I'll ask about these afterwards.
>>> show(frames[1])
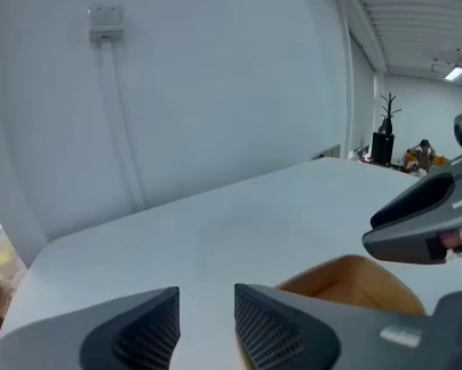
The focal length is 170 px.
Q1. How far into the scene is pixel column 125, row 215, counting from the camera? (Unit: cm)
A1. 42.0

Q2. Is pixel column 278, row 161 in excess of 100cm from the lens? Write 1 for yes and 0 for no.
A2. 0

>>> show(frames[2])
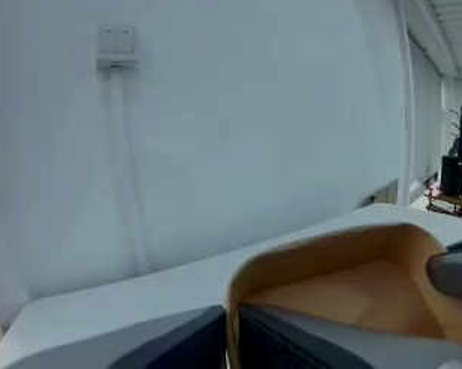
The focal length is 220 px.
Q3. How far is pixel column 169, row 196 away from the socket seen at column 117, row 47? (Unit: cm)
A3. 34.7

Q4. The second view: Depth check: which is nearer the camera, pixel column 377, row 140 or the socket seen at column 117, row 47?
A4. socket seen at column 117, row 47

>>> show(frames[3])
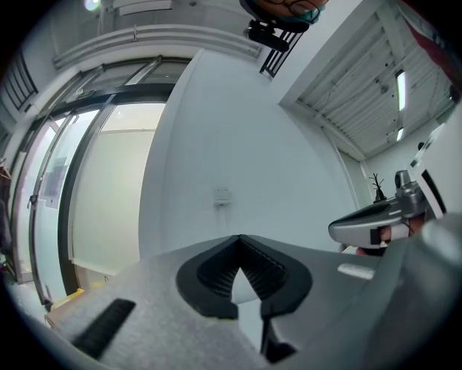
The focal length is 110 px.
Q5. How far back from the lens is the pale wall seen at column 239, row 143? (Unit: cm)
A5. 70.0

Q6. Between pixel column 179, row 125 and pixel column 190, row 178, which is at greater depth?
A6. pixel column 179, row 125

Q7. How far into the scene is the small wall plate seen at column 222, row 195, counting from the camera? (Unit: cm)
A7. 52.2

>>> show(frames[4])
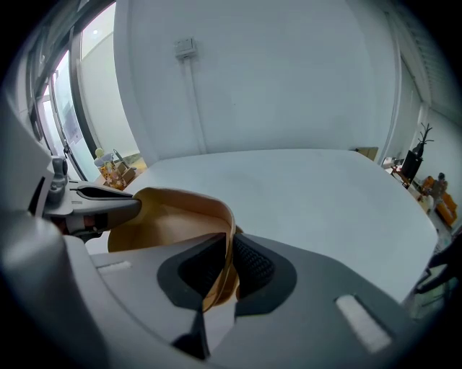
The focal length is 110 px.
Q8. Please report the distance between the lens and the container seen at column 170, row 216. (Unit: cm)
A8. 14.9

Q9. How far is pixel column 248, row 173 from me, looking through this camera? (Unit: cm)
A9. 35.4

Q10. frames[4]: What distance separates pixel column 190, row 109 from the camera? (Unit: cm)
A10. 43.0

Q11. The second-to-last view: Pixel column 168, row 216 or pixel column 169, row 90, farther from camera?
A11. pixel column 169, row 90

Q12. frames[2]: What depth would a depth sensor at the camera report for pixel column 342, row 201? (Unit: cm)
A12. 95.2

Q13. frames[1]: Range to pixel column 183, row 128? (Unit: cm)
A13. 49.0

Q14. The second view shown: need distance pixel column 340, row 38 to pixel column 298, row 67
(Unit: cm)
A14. 37.3

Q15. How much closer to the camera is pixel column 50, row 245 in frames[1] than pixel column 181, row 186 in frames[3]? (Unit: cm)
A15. 23.8

